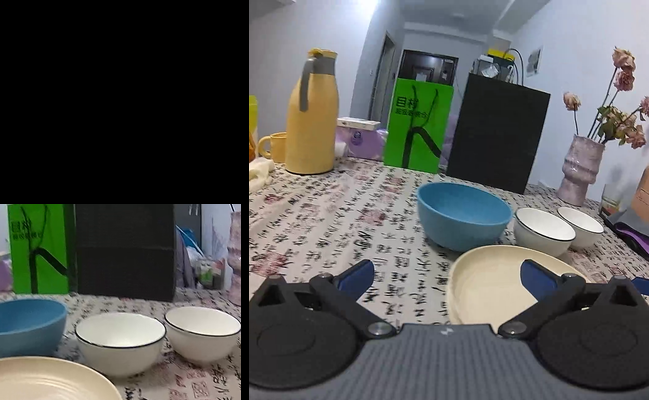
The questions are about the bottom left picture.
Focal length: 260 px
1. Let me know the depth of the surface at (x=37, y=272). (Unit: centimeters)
73.0
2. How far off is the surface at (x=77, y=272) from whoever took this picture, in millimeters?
719
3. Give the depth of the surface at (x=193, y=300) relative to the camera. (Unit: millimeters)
699
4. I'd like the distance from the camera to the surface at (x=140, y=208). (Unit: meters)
0.627
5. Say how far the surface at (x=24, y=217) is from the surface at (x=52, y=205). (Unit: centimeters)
8.9
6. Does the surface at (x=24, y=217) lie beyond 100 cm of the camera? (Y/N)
N
